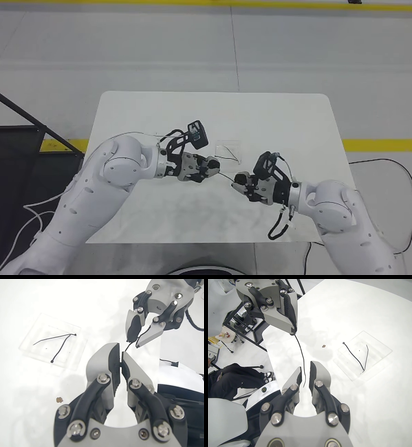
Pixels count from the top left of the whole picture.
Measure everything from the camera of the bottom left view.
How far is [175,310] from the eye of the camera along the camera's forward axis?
14.5cm

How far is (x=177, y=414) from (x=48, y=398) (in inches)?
10.31

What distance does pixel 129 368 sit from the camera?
0.326ft

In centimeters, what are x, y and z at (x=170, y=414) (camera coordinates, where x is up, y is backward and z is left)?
(-3.2, -6.8, -4.1)

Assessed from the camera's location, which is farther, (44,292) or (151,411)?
(44,292)

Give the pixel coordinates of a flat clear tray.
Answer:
[73, 352]

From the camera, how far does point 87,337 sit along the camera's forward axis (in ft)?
1.056

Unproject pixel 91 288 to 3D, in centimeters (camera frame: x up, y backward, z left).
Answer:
(24.4, -36.5, 3.6)

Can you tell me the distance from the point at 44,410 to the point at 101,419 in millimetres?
216

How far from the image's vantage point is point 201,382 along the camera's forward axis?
2.369ft

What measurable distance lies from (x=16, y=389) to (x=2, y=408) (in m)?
0.040

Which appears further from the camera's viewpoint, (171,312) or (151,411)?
(171,312)

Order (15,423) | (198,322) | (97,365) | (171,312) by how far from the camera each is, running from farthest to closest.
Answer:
(198,322) → (15,423) → (171,312) → (97,365)

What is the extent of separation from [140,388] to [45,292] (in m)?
0.376

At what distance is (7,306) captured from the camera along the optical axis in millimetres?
293

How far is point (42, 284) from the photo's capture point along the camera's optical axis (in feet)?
1.077

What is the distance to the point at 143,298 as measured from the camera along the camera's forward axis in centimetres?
16.1

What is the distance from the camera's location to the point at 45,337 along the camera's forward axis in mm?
298
